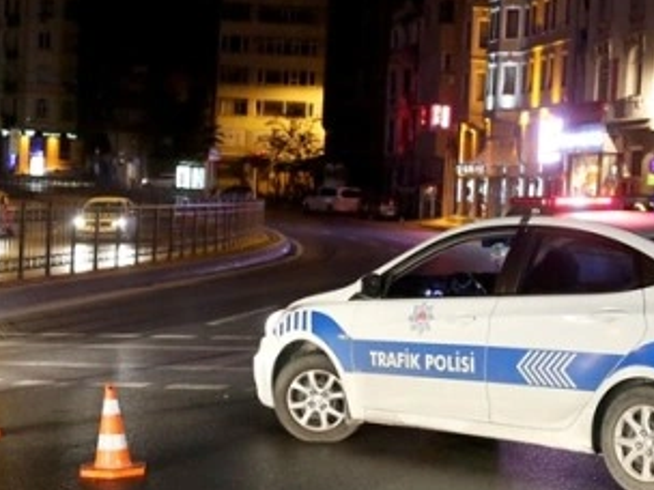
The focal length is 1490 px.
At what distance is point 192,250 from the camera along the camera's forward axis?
3552 centimetres

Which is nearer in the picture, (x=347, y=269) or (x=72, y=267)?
(x=72, y=267)

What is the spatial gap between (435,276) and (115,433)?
304cm

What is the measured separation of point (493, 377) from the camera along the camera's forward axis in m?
9.45

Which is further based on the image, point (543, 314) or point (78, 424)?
point (78, 424)

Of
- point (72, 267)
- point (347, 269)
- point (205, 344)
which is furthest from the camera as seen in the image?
point (347, 269)

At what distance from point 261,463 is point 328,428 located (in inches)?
30.1

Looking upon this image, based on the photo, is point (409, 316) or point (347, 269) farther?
point (347, 269)

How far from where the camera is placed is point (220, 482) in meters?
9.33

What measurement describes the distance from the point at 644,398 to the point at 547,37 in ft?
202

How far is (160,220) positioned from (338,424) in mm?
22943

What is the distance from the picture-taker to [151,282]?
30527mm

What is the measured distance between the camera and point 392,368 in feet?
32.9

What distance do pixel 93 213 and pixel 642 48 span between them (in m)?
32.7

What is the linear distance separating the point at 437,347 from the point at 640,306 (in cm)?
147

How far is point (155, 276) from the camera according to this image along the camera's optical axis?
1219 inches

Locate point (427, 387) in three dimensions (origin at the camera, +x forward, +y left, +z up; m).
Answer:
(9.85, -0.66, -0.95)

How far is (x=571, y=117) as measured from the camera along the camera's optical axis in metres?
63.9

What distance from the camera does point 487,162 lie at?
245 feet

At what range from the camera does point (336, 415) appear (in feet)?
34.6

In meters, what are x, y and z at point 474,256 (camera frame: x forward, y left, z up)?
(23.71, -2.34, -0.19)

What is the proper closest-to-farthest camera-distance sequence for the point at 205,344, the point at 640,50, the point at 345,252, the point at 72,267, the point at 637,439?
the point at 637,439, the point at 205,344, the point at 72,267, the point at 345,252, the point at 640,50

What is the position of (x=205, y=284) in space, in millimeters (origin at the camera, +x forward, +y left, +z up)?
(30102, 2469, -809)
